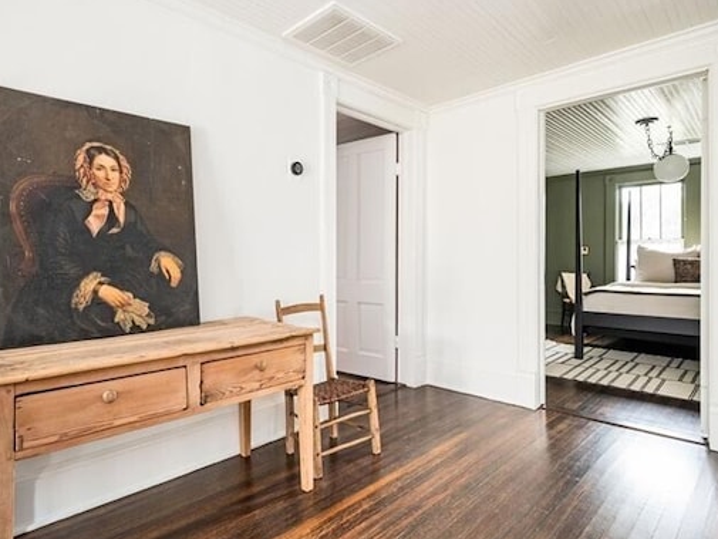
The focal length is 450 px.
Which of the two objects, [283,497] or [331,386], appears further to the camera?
[331,386]

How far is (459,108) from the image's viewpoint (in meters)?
3.96

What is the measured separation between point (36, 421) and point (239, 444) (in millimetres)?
1363

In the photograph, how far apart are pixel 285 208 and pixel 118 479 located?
1.76 m

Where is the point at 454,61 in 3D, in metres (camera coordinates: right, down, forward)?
(0.67, -1.47, 3.19)

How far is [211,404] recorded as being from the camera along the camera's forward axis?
1.84 m

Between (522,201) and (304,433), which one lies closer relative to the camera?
(304,433)

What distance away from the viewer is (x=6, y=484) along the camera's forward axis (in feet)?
4.38

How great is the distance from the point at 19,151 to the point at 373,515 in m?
2.18

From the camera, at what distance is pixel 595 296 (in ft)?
18.3

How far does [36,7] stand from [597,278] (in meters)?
8.03

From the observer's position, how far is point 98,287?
1937 millimetres

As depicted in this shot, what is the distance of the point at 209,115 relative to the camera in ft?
8.15

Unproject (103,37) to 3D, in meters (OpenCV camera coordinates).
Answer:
(-1.23, -1.12, 2.06)

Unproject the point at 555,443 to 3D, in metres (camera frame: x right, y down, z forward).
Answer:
(1.22, 1.08, 2.90)

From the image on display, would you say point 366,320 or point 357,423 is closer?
point 357,423

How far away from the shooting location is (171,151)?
2.25 m

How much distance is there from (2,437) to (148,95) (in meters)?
1.67

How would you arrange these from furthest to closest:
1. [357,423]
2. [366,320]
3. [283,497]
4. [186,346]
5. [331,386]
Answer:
[366,320]
[357,423]
[331,386]
[283,497]
[186,346]

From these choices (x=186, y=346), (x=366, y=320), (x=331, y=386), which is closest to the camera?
(x=186, y=346)

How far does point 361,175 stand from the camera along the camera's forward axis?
4.28 meters

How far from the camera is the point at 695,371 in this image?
15.5 feet

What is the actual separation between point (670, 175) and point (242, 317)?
4935 mm
